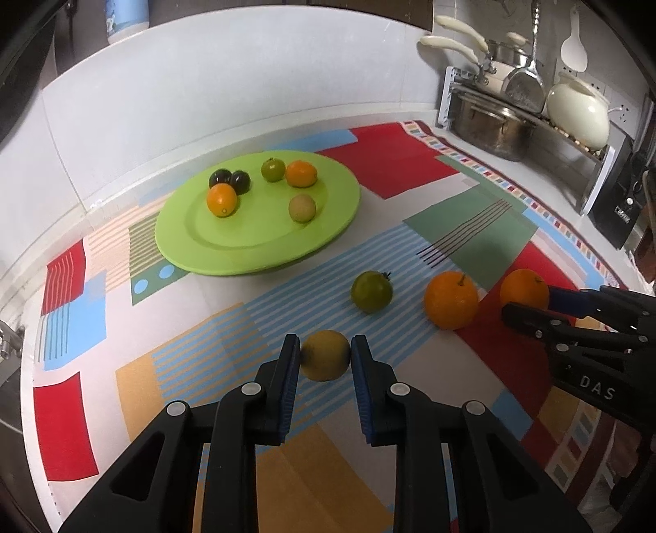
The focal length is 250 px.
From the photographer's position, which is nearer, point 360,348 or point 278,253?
point 360,348

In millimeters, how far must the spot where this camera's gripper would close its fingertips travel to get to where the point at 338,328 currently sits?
37

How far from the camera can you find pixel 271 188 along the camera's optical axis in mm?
273

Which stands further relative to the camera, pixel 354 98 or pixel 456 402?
pixel 354 98

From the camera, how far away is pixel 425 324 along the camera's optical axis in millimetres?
167

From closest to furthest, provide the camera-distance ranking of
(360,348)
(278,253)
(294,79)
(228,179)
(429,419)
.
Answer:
(429,419)
(360,348)
(278,253)
(228,179)
(294,79)

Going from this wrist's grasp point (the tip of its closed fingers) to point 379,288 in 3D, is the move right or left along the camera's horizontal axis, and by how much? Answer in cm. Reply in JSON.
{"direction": "right", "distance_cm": 3.6}

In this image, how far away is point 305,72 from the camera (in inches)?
11.09

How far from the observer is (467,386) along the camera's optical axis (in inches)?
5.33

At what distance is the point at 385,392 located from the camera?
0.250ft

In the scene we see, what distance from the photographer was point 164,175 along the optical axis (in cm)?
26.3

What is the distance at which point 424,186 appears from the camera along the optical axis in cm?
28.7

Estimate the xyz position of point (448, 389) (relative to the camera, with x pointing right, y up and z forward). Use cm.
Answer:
(7.9, -7.1, 13.6)

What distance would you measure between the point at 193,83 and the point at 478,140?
20.97 inches

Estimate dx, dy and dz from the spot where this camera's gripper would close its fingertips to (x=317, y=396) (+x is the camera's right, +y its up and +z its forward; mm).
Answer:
(-4, -35, 7)

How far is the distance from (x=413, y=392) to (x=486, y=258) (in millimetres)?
193

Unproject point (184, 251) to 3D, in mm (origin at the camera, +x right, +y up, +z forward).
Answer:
(-123, 23, 195)

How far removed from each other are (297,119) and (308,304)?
30.6 centimetres

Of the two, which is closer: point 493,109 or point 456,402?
point 456,402

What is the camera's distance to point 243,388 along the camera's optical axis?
76 millimetres

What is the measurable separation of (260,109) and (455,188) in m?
0.29

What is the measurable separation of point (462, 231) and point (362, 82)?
324 mm

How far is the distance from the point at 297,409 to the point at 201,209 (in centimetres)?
22.5

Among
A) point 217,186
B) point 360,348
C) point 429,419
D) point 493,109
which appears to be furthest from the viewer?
point 493,109

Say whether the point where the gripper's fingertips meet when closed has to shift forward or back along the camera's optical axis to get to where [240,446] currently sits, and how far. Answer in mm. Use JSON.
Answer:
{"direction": "back", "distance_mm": 80}

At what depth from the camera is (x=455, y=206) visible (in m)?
0.26

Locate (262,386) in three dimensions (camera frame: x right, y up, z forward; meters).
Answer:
(-0.021, -0.036, 0.078)
